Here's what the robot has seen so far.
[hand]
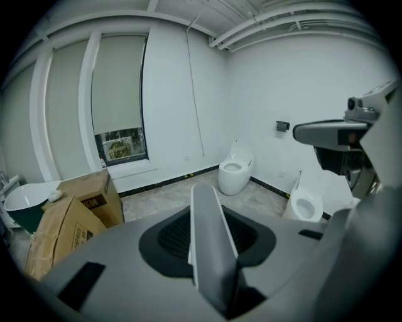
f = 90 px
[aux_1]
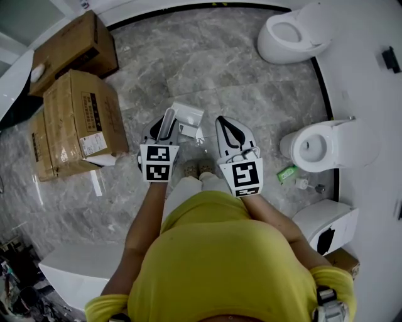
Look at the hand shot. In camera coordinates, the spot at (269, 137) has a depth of 1.26 metres.
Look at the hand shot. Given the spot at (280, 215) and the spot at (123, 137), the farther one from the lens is the spot at (123, 137).
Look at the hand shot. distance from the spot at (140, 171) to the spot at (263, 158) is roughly 1.92 metres
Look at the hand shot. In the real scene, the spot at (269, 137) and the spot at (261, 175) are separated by 0.64 metres, point to point.
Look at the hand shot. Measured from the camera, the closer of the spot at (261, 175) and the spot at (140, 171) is the spot at (140, 171).
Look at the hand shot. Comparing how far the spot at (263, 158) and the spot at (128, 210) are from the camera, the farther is the spot at (263, 158).
